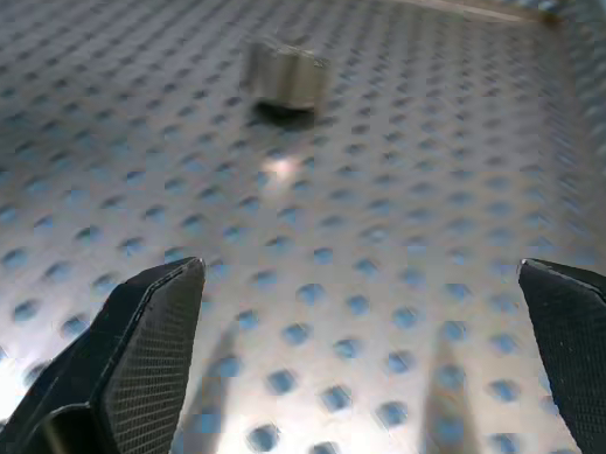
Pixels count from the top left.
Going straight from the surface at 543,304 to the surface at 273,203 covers 101mm.
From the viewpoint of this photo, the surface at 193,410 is 116mm away.
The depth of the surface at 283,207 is 168mm.
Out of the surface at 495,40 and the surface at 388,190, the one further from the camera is the surface at 495,40.
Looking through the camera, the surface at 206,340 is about 129mm away.
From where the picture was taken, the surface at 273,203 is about 169mm away.
